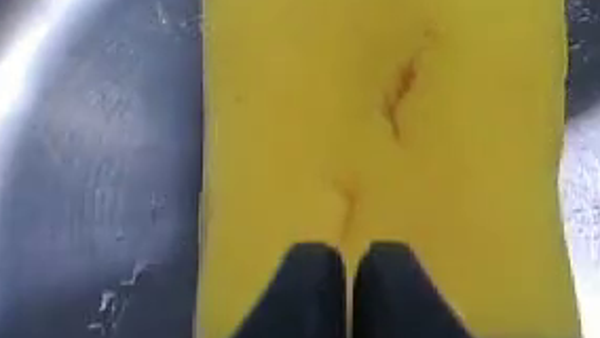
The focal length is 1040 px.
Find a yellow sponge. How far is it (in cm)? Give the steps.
Location: (383, 127)
Opposite edges: (204, 133), (563, 139)
Size in pixels = √((563 − 204)² + (139 − 133)²) = 359 px
True size ≈ 8.9 cm
Distance from the camera = focal length × true size / size in pixels = 1040 × 8.9 / 359 = 25.8 cm
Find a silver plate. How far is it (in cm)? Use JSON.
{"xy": [22, 212], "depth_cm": 32.0}
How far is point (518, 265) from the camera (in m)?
0.25
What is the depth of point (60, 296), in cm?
31.0
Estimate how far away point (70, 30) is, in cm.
33.7
